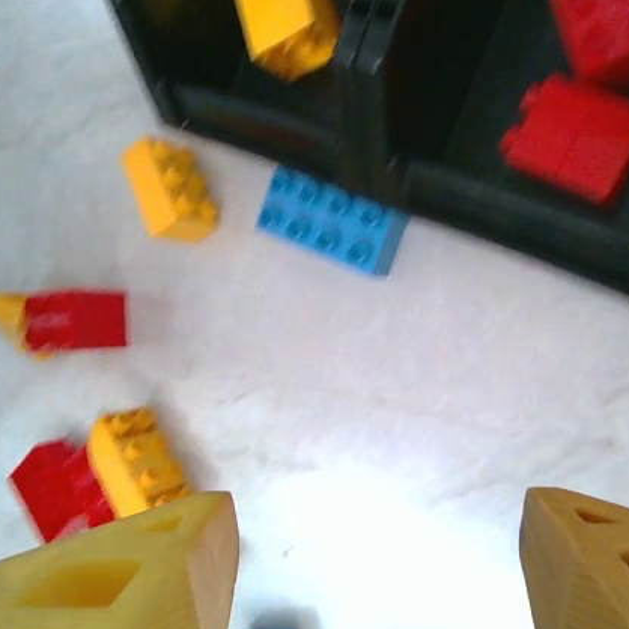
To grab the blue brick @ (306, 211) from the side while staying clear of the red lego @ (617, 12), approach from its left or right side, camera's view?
Left
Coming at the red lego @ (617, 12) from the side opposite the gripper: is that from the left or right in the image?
Right
